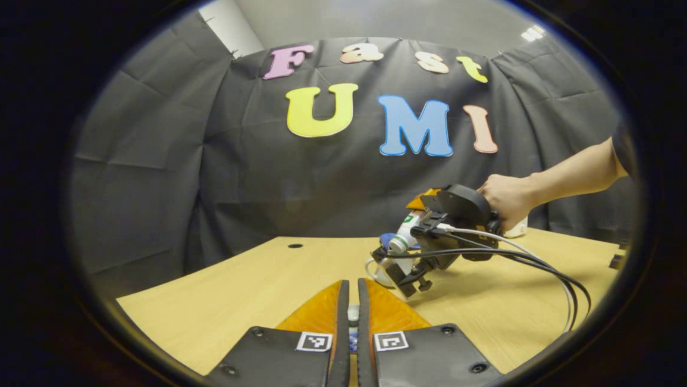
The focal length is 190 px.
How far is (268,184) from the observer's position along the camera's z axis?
84.5cm

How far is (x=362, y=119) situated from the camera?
793mm

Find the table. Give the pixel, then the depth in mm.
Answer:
(237, 289), 329 mm

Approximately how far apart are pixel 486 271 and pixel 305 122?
0.91 metres

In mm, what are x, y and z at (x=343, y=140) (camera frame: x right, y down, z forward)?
(-2, -261, 805)

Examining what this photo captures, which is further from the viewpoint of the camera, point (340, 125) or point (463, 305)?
point (340, 125)

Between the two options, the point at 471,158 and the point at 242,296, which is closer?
the point at 242,296

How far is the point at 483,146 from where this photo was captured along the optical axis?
0.77m

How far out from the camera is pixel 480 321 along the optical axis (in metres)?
0.17

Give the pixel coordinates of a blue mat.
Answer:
[386,239]

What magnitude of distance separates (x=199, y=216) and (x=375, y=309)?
3.306ft

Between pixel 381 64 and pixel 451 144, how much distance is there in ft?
1.97

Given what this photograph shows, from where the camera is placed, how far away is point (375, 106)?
0.78 m

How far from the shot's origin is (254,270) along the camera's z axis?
456 millimetres

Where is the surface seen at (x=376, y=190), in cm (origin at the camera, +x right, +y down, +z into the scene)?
(14.1, -1.3, 82.6)

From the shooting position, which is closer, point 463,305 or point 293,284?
point 463,305

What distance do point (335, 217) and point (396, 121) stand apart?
558 mm

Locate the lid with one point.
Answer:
(353,314)

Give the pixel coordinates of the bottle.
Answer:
[407, 227]

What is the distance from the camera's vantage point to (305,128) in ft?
2.66

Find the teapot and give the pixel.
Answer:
[378,272]

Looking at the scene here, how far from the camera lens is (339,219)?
85.2 centimetres
